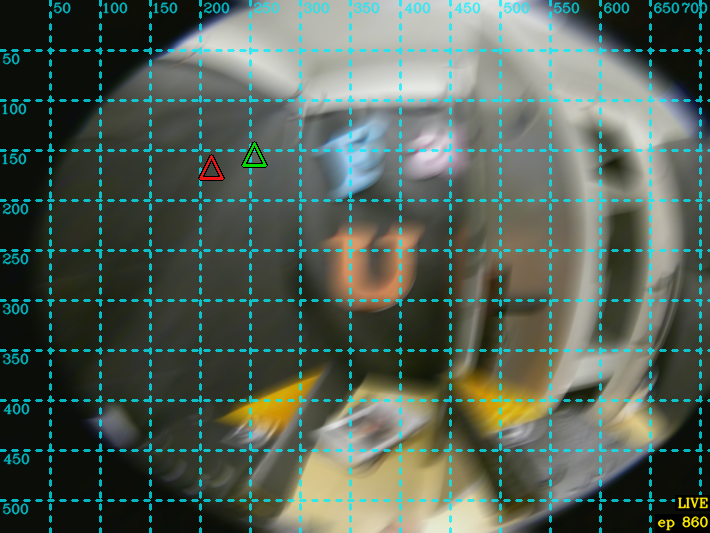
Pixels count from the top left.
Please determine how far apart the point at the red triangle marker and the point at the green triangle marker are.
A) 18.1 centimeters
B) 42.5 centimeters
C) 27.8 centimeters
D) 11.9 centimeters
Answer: A) 18.1 centimeters
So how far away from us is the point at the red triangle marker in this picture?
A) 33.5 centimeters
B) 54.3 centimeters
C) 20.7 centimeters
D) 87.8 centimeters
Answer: B) 54.3 centimeters
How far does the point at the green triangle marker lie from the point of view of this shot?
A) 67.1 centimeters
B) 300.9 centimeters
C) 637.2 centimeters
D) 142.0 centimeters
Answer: A) 67.1 centimeters
